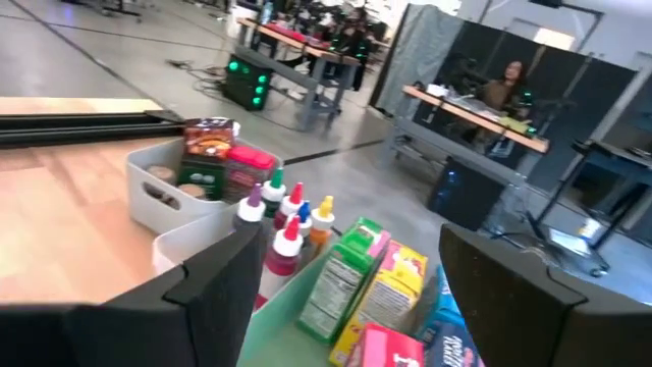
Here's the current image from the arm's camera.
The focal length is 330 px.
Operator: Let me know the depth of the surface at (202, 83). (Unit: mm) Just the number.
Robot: 3804
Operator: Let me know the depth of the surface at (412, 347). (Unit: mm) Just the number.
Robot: 226
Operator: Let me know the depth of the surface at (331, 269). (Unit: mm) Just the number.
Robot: 319
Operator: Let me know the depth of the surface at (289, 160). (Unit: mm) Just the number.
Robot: 2786
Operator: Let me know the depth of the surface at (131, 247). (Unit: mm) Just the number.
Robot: 386
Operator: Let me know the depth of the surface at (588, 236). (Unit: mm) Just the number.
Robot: 2910
